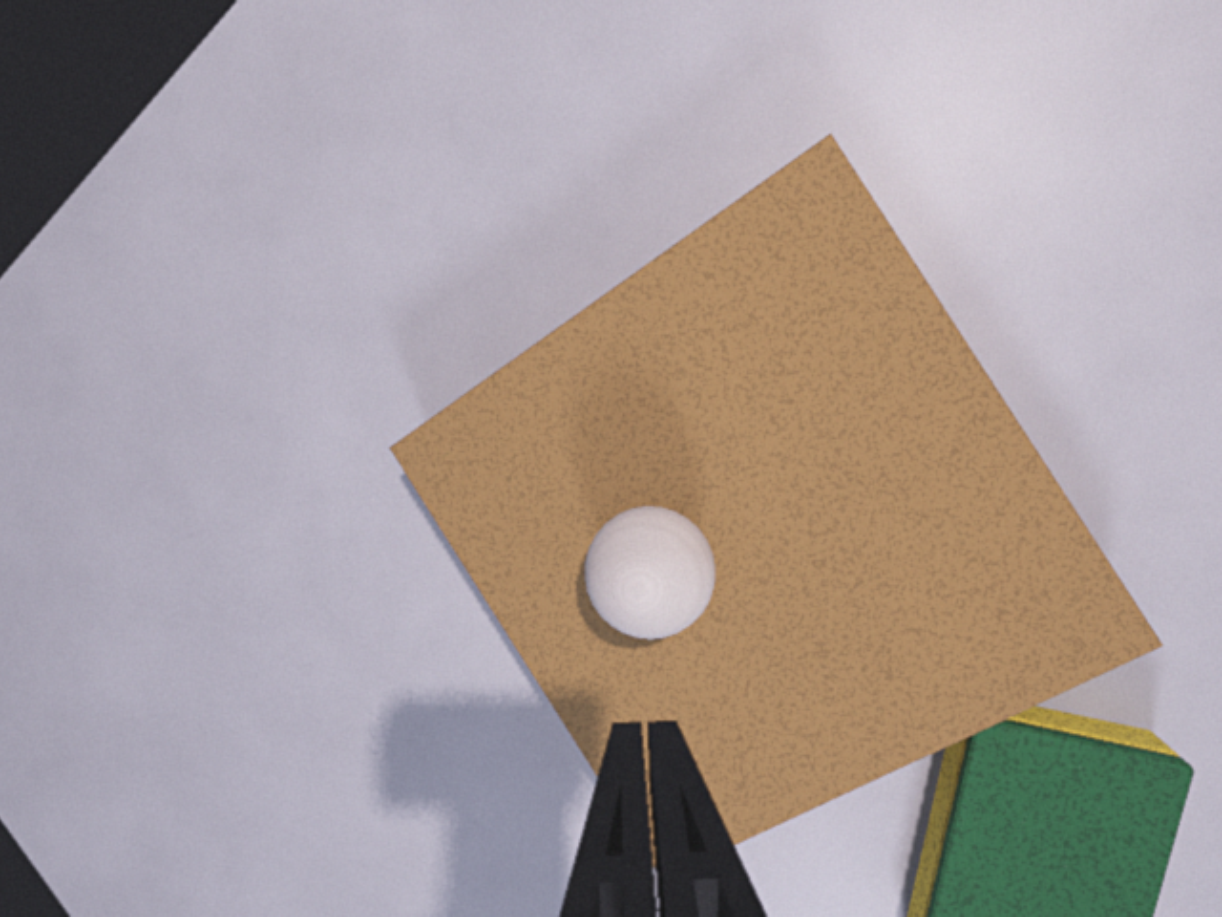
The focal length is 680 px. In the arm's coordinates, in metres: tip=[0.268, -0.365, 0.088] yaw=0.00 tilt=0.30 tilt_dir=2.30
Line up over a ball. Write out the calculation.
Ball: at (650, 572)
Going straight down, the gripper lands at: (704, 545)
Gap right in the picture ~ -0.015 m
Gap up in the picture ~ -0.005 m
Picture right, in the arm's axes = (cos(yaw), sin(yaw)) = (cos(0.00), sin(0.00)) = (1.000, 0.000)
Picture up, in the arm's axes = (-sin(yaw), cos(yaw)) = (0.000, 1.000)
Move = gap right * picture right + gap up * picture up = -0.015 * (1.000, 0.000) + (-0.005) * (0.000, 1.000) = (-0.015, -0.005) m
Goal = tip + move = (0.268, -0.365) + (-0.015, -0.005) = (0.253, -0.370) m
Distance to move = sqrt((-0.015)**2 + (-0.005)**2) = 0.016 m
Lined up before moving (within 0.02 m)? 0.016 < 0.02, so yes
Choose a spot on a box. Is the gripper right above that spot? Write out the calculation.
Box: at (802, 497)
Going straight down, the gripper lands at: (704, 545)
Gap right in the picture ~ 0.032 m
Gap up in the picture ~ 0.010 m
Picture right, in the arm's axes = (cos(yaw), sin(yaw)) = (cos(0.00), sin(0.00)) = (1.000, 0.000)
Picture up, in the arm's axes = (-sin(yaw), cos(yaw)) = (0.000, 1.000)
Move = gap right * picture right + gap up * picture up = 0.032 * (1.000, 0.000) + 0.010 * (0.000, 1.000) = (0.032, 0.010) m
Goal = tip + move = (0.268, -0.365) + (0.032, 0.010) = (0.300, -0.355) m
Distance to move = sqrt(0.032**2 + 0.010**2) = 0.034 m
Lined up (within 0.02 m)? 0.034 >= 0.02, so no
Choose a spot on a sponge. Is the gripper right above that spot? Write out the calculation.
Sponge: at (1051, 820)
Going straight down, the gripper lands at: (704, 545)
Gap right in the picture ~ 0.116 m
Gap up in the picture ~ -0.108 m
Picture right, in the arm's axes = (cos(yaw), sin(yaw)) = (cos(0.00), sin(0.00)) = (1.000, 0.000)
Picture up, in the arm's axes = (-sin(yaw), cos(yaw)) = (0.000, 1.000)
Move = gap right * picture right + gap up * picture up = 0.116 * (1.000, 0.000) + (-0.108) * (0.000, 1.000) = (0.116, -0.108) m
Goal = tip + move = (0.268, -0.365) + (0.116, -0.108) = (0.384, -0.473) m
Distance to move = sqrt(0.116**2 + (-0.108)**2) = 0.158 m
Lined up (within 0.02 m)? 0.158 >= 0.02, so no
